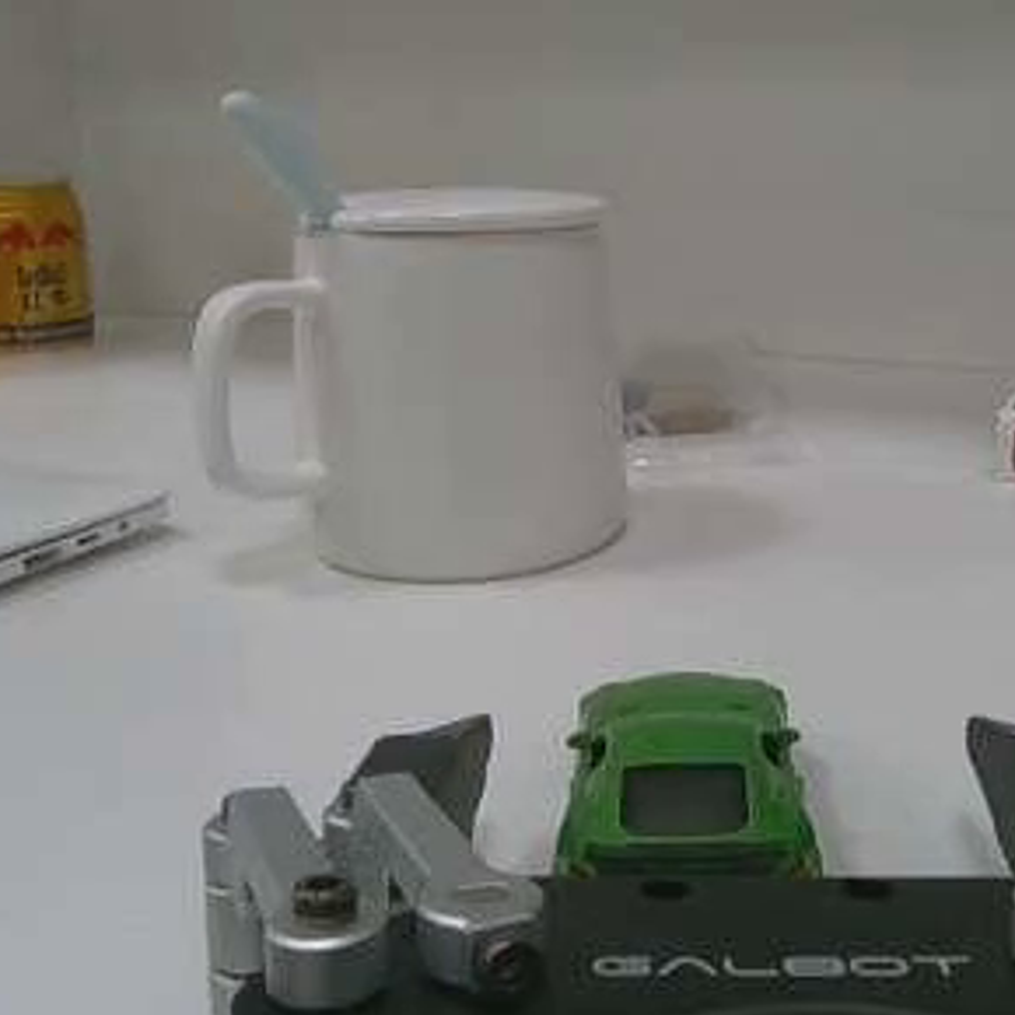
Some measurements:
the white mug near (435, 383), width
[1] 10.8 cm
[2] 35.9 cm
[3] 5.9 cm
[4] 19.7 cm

[1] 10.8 cm

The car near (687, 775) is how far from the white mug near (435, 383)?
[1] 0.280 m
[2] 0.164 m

[2] 0.164 m

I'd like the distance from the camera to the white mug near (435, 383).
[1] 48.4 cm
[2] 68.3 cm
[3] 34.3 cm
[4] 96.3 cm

[3] 34.3 cm

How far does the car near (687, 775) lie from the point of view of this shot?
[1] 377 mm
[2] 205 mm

[2] 205 mm

